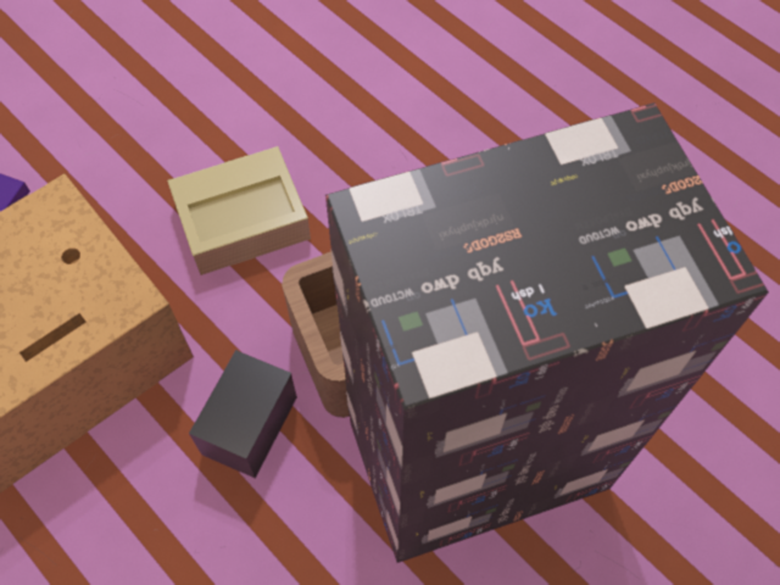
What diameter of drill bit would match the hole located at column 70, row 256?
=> Approx. 10 mm.
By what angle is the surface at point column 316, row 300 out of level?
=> Approx. 90°.
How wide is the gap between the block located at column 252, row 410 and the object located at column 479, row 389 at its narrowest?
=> Approx. 33 mm.
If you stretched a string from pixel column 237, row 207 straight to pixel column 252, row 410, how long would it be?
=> Approx. 132 mm.
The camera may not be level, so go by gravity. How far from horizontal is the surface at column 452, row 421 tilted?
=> Approx. 90°.
